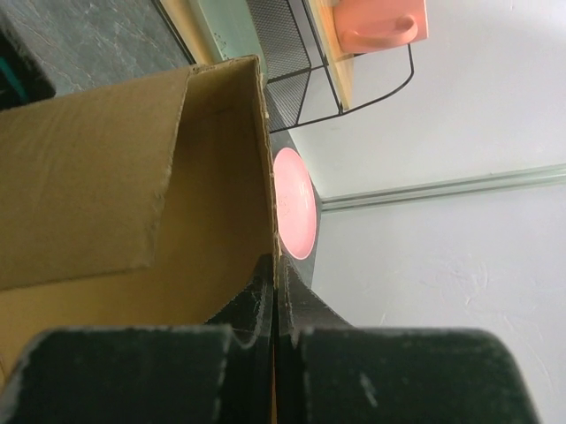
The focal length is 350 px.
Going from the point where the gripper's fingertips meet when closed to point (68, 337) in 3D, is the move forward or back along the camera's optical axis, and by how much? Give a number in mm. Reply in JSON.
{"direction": "back", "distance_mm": 116}

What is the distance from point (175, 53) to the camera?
0.40 metres

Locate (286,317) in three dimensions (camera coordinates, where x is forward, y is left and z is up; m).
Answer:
(0.081, -0.001, -0.025)

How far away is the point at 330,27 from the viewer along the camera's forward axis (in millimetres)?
405

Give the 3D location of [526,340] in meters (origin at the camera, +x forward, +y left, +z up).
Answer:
(0.541, -0.388, -0.202)

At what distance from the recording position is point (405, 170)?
771mm

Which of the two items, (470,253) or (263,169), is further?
(470,253)

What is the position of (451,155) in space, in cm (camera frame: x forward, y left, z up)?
(71.9, -35.6, 11.9)

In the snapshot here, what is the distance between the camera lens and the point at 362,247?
773mm

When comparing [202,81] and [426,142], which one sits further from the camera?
[426,142]

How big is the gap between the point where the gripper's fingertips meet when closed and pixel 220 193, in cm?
4.7

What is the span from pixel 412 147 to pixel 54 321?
70.0 cm

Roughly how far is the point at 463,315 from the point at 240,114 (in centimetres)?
60.1

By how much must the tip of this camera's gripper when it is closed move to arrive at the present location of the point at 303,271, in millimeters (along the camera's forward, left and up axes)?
(543, -47, -97)

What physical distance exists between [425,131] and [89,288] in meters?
0.67

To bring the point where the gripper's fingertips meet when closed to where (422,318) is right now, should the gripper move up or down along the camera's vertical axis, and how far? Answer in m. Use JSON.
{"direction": "down", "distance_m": 0.172}

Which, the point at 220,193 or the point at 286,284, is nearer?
the point at 286,284

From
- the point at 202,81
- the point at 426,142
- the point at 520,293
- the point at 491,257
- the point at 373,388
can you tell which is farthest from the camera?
the point at 426,142

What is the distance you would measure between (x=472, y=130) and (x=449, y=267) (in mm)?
269

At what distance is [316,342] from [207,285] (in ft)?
0.49

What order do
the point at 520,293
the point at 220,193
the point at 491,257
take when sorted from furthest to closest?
the point at 491,257 > the point at 520,293 > the point at 220,193

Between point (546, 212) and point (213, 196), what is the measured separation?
2.399 feet

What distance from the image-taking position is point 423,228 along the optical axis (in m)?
0.74

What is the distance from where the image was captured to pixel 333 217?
33.95 inches

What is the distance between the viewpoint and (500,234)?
0.67 meters

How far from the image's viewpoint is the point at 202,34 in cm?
41.2

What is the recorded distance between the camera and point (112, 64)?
0.32m
